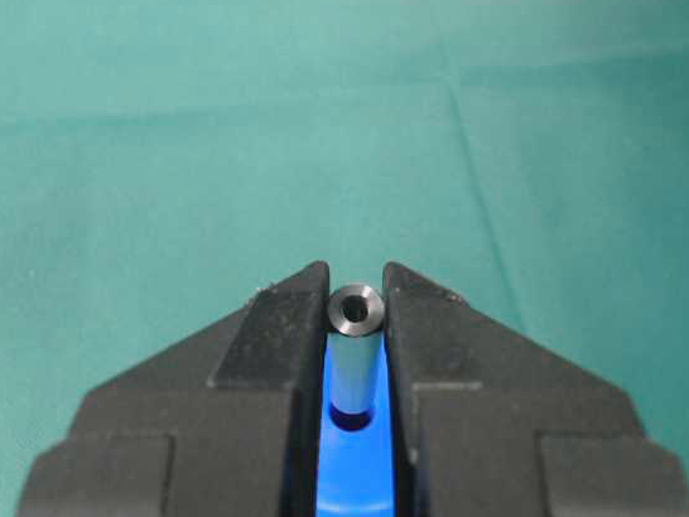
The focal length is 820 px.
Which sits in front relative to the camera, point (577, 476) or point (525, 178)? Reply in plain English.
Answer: Point (577, 476) is the nearer one.
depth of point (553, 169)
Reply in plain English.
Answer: About 34.9 centimetres from the camera.
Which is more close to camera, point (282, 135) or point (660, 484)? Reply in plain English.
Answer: Point (660, 484).
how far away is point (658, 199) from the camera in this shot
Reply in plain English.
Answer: It's roughly 34.0 centimetres from the lens.
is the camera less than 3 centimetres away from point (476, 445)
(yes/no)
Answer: No
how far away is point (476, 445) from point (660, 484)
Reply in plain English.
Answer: Around 1.8 centimetres.
